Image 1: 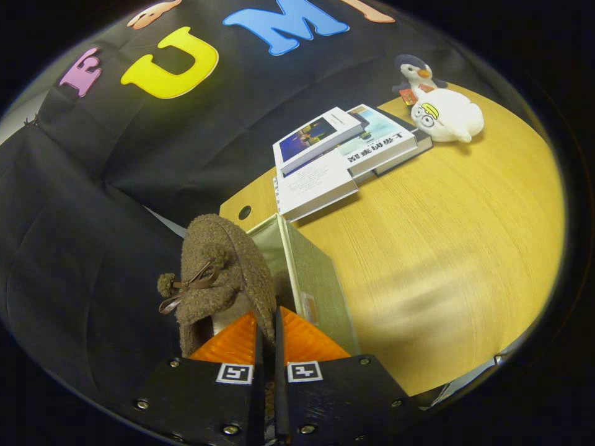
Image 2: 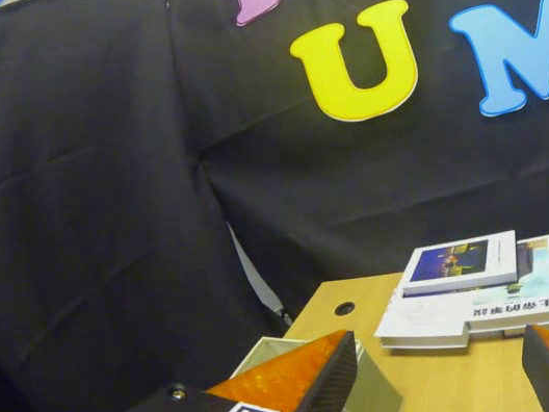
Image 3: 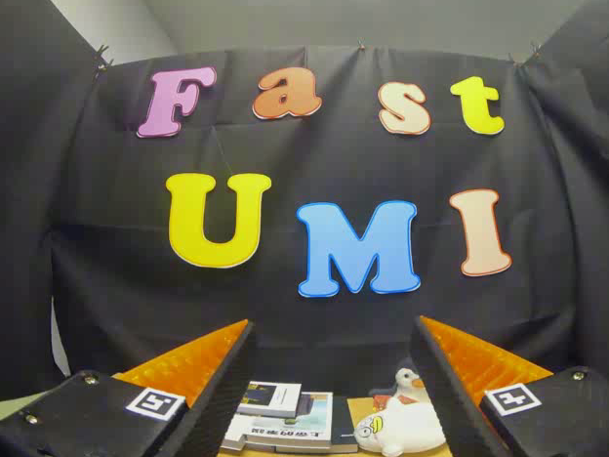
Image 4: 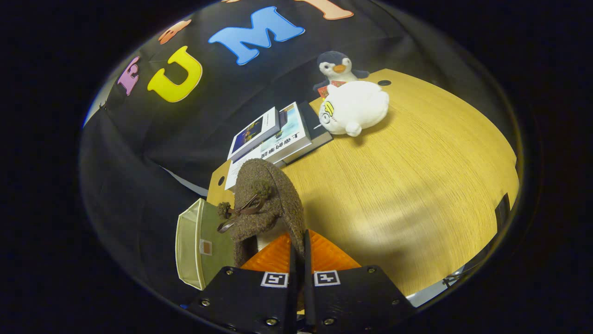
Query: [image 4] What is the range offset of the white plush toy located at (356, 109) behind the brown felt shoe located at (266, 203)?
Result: How much farther the white plush toy located at (356, 109) is than the brown felt shoe located at (266, 203) from the camera: 16.0 cm.
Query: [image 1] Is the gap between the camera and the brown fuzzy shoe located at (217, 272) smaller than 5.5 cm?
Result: no
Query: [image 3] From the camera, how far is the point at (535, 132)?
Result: The distance between the lens and the point at (535, 132) is 87.7 cm.
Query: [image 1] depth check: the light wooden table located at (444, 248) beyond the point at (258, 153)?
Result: no
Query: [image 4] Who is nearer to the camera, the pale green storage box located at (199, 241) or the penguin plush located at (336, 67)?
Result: Of the pale green storage box located at (199, 241) and the penguin plush located at (336, 67), the one in front from the camera's view is the pale green storage box.
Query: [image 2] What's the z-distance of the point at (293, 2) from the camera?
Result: The scene depth at the point at (293, 2) is 81.8 cm.
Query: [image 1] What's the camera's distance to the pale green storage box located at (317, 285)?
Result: Seen from the camera, the pale green storage box located at (317, 285) lies at a depth of 24.2 cm.
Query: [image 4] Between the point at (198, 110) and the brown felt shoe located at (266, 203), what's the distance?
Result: Measured point to point, the point at (198, 110) and the brown felt shoe located at (266, 203) are 76.9 cm apart.
